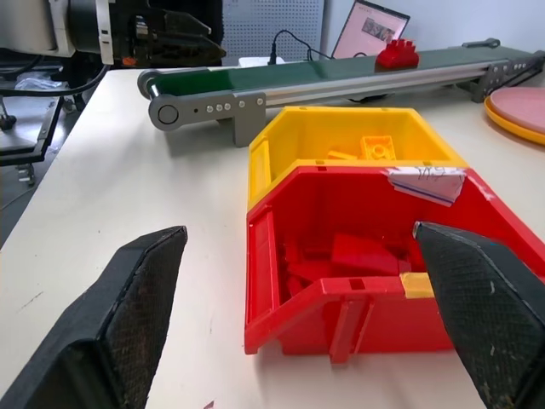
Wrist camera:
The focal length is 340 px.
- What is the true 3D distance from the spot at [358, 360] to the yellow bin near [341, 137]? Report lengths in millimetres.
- Approx. 223 millimetres
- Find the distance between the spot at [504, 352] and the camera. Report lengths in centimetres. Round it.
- Approx. 6 centimetres
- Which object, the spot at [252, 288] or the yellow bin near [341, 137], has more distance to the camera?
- The yellow bin near [341, 137]
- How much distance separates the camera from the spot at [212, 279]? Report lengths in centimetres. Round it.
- Approx. 26 centimetres
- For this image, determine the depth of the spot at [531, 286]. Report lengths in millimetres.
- Approx. 64 millimetres
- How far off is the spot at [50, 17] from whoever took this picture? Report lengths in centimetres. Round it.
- Approx. 29 centimetres
